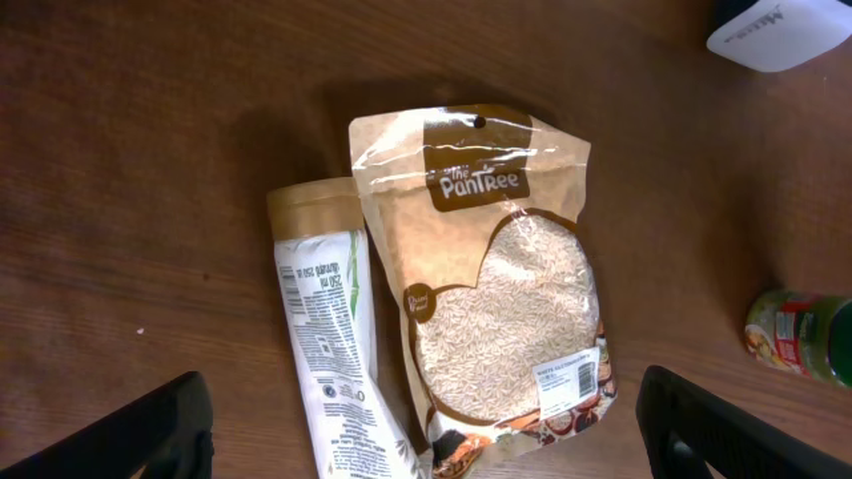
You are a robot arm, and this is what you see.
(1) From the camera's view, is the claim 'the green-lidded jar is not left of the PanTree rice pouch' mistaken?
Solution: no
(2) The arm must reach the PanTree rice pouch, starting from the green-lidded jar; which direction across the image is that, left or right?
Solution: left
